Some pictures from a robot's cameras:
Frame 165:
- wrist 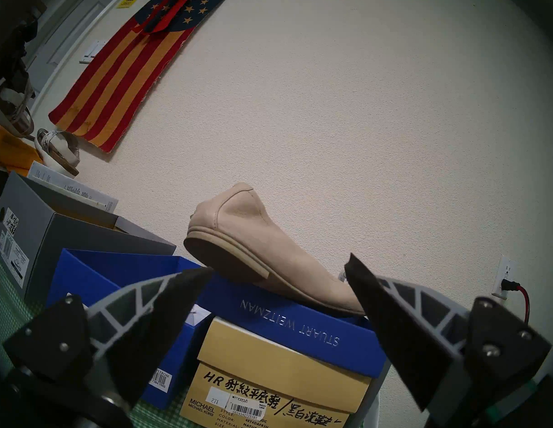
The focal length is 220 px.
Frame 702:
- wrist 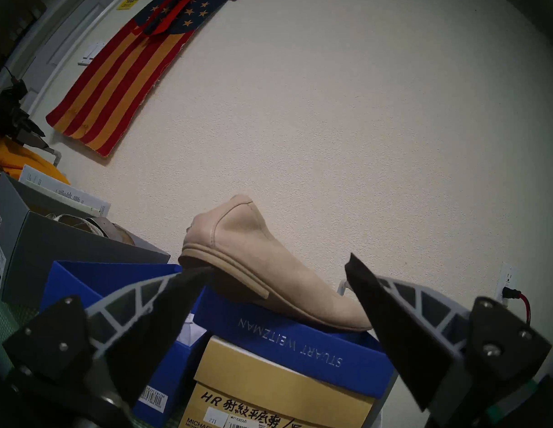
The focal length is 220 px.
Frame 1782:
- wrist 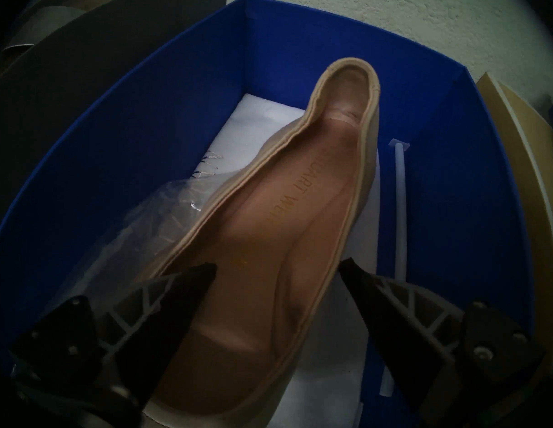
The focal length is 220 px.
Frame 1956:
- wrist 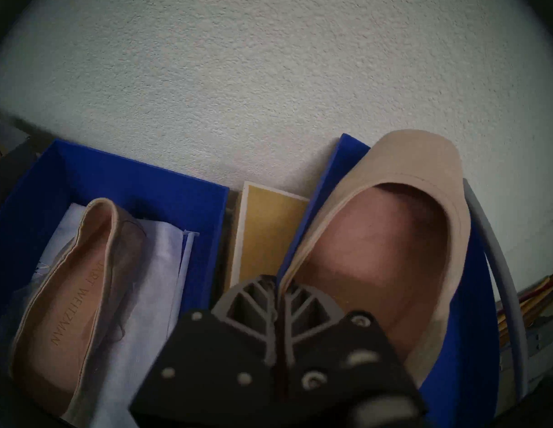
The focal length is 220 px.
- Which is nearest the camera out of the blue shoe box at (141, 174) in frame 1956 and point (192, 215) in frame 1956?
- Of the two, the blue shoe box at (141, 174) in frame 1956 and point (192, 215) in frame 1956, the one nearest the camera is the blue shoe box at (141, 174) in frame 1956.
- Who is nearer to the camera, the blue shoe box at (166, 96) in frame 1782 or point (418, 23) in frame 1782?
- Looking at the blue shoe box at (166, 96) in frame 1782 and point (418, 23) in frame 1782, what sits nearer the lens is the blue shoe box at (166, 96) in frame 1782.
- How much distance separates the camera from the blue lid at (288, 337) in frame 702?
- From where the picture was taken, the blue lid at (288, 337) in frame 702 is about 15.3 centimetres away.
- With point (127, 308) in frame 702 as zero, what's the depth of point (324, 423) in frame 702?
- With point (127, 308) in frame 702 set to zero depth, point (324, 423) in frame 702 sits at 7.0 centimetres.
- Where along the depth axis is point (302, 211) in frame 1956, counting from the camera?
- From where the picture was taken, point (302, 211) in frame 1956 is about 21.0 centimetres away.
